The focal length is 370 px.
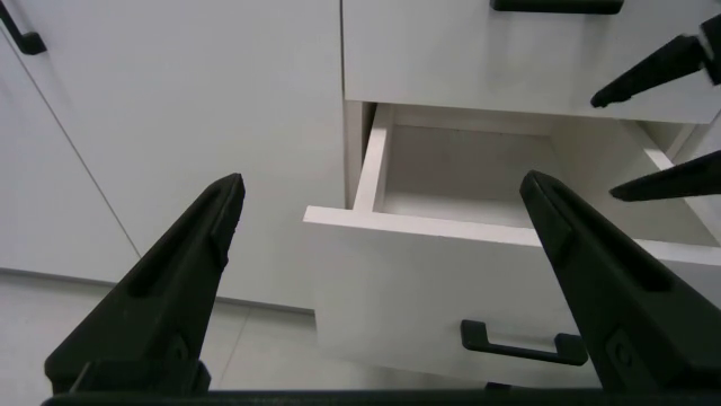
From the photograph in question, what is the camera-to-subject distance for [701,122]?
374 mm

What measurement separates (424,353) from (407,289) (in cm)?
10.5

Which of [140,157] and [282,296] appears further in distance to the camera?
[282,296]

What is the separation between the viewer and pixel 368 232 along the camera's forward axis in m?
0.273

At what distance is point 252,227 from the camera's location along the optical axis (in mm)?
560

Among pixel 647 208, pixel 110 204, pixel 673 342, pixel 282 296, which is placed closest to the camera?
pixel 673 342

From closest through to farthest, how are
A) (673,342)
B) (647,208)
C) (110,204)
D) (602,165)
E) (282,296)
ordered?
(673,342) < (647,208) < (602,165) < (110,204) < (282,296)

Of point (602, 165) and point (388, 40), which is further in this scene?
point (602, 165)

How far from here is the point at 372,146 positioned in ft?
1.339

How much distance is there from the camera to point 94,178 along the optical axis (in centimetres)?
54.6

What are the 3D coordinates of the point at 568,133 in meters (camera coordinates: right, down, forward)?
(0.340, -0.122, 0.593)

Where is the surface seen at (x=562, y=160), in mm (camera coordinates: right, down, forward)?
(335, -79, 601)

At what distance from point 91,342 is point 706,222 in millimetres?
447

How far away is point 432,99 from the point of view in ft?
1.290

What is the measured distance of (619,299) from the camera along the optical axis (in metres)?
0.083

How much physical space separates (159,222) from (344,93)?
15.04 inches

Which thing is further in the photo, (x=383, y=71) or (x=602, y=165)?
(x=602, y=165)

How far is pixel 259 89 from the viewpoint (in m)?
0.413

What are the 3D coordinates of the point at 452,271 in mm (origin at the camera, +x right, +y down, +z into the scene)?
(73, 48, 288)

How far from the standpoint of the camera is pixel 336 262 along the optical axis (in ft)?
0.980

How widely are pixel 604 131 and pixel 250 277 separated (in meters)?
0.586

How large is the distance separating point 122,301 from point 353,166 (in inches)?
15.67

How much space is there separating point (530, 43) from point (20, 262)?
0.955 m
